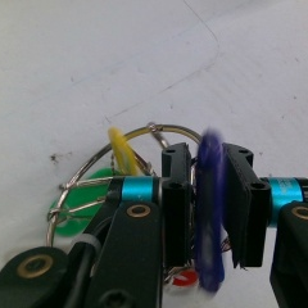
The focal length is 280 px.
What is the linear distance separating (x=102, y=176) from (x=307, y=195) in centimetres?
12.0

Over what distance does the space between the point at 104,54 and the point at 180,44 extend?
0.208ft

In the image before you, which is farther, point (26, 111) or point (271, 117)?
point (271, 117)

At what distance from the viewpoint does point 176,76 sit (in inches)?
8.38

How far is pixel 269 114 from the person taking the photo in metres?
0.215

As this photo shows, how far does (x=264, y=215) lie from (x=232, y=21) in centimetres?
23.0

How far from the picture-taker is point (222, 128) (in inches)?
7.92

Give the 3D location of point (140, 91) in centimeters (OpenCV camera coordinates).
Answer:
(-0.9, -4.5, 20.1)

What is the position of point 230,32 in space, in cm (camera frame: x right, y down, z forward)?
(6.9, -11.0, 24.5)

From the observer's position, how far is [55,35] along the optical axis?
0.207 m

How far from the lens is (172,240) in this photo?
81 mm

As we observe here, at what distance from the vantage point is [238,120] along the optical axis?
20.7 cm

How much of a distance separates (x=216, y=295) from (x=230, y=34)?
0.211 metres

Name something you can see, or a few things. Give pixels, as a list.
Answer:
- blue plastic tag (210,193)

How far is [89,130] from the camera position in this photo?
0.182 meters

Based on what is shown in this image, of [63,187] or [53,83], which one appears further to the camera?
[53,83]

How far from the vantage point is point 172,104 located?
0.202m
